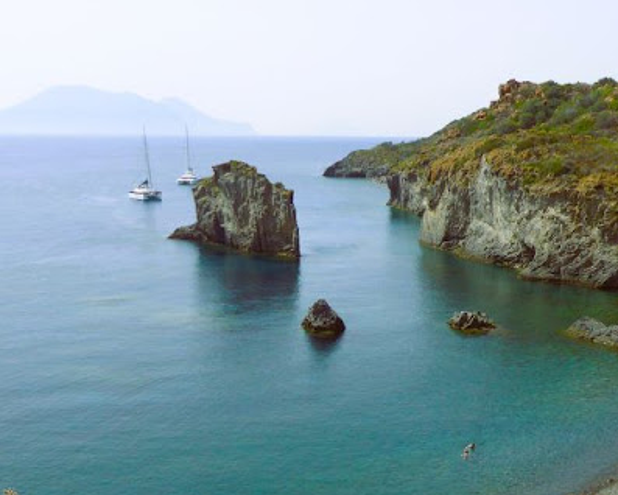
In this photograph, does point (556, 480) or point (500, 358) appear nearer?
point (556, 480)

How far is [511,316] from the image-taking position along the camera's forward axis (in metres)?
61.0

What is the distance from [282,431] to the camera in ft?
130

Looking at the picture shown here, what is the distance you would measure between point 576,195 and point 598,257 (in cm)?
711

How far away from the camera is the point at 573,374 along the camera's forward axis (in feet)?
153

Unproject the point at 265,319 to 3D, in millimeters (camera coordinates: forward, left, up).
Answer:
(62771, 3933, -6602)

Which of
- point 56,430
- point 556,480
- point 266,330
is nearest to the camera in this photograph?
point 556,480

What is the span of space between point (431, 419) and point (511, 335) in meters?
18.0

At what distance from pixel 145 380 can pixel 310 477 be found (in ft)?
57.6

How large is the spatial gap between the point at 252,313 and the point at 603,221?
1453 inches

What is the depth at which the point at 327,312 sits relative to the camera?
58.3m

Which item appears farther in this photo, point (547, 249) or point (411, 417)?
point (547, 249)

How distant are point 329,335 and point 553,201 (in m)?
32.5

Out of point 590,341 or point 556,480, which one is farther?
point 590,341

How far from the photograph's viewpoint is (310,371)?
49398mm

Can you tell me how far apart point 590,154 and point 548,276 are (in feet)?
54.4

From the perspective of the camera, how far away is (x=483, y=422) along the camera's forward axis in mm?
39857

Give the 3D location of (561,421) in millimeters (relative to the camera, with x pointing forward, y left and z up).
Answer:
(39484, -14702, -10109)

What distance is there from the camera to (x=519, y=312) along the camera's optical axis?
62.2 m

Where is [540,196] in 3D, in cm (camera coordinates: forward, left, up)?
(7490, -2582, 562)

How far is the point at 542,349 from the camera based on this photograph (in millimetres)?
51843

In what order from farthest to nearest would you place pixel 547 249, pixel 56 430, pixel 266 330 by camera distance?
pixel 547 249
pixel 266 330
pixel 56 430

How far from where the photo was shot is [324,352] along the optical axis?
5334cm
